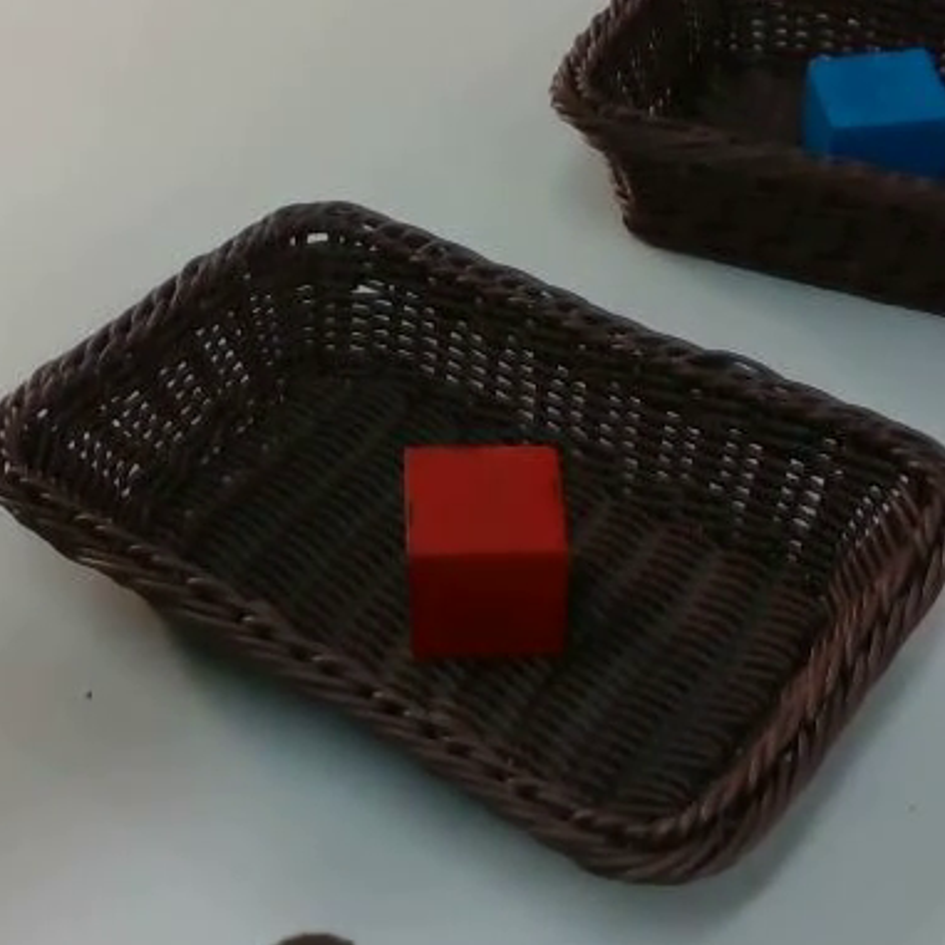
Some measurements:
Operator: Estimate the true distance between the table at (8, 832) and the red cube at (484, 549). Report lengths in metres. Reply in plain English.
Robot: The vector from the table at (8, 832) to the red cube at (484, 549) has a length of 0.172 m.
